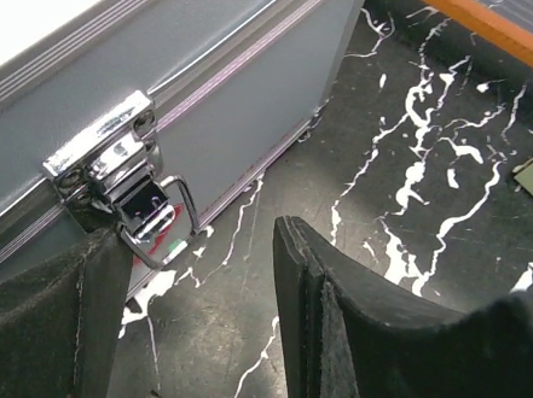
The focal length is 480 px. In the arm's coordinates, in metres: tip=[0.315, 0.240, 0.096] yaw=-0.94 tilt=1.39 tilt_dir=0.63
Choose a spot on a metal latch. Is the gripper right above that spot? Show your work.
Metal latch: at (108, 169)
Going straight down, the gripper lands at: (206, 291)
Gap right in the picture: about -0.020 m
Gap up in the picture: about -0.005 m (measured in the arm's xy plane; from this camera angle, the point appears above the landing spot)
Picture right, in the arm's axes = (cos(yaw), sin(yaw)) = (cos(-0.94), sin(-0.94)) = (0.590, -0.808)
Picture up, in the arm's axes = (-sin(yaw), cos(yaw)) = (0.808, 0.590)
Move = gap right * picture right + gap up * picture up = -0.020 * (0.590, -0.808) + (-0.005) * (0.808, 0.590) = (-0.016, 0.013) m
Goal = tip + move = (0.315, 0.240) + (-0.016, 0.013) = (0.299, 0.253) m
Length of the move = sqrt((-0.016)^2 + 0.013^2) = 0.021 m
Lined up (within 0.02 m)? 0.021 >= 0.02, so no
